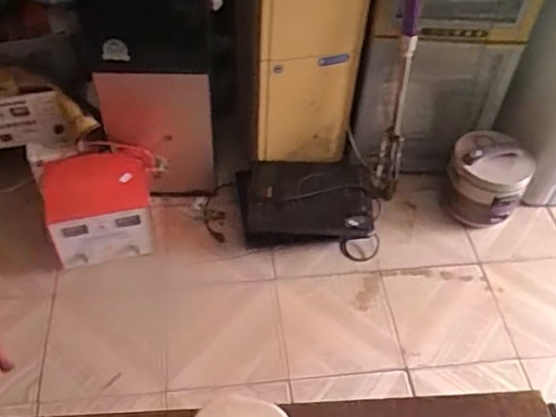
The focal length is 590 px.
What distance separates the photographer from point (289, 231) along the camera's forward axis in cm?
154.2

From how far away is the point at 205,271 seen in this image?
1547 millimetres

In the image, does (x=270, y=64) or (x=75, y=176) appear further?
(x=75, y=176)

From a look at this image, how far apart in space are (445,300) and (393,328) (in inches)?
6.27

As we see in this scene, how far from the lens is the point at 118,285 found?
1546 millimetres

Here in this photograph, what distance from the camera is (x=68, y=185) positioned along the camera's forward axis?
1.55m

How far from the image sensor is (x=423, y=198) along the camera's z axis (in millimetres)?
1708

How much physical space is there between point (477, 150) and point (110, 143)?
0.92 metres

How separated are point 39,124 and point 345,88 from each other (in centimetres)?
76.8

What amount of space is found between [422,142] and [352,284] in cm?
45.4

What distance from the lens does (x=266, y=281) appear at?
153.6 cm

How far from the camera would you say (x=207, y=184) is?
1.62 metres

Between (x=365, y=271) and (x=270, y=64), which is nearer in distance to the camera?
(x=270, y=64)

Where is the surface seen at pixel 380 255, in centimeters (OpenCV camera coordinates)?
(27.2, 12.5, 157.2)

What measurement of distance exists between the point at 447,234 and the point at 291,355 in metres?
0.55

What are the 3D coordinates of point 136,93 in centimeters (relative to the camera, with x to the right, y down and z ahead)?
(-33.0, -26.8, 138.7)

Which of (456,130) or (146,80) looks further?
(456,130)

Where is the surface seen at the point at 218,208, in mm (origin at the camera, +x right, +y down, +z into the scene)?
(-162, 0, 1624)

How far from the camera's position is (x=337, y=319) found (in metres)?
1.50

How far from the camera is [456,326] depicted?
1490 millimetres

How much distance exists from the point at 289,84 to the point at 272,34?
0.15m
